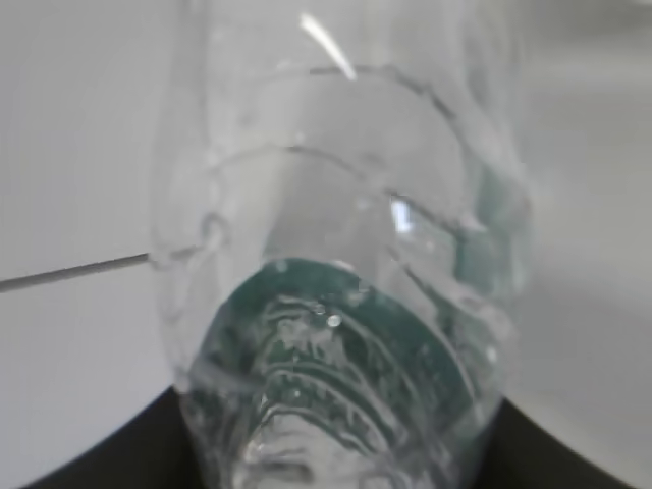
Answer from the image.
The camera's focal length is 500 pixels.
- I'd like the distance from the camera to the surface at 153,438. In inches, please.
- Roughly 3.0 inches.
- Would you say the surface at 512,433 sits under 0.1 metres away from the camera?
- Yes.
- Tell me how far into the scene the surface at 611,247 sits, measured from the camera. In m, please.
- Roughly 0.197 metres.
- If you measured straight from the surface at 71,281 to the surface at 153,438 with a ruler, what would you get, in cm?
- Roughly 31.8 centimetres.
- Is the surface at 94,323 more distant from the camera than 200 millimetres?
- Yes.
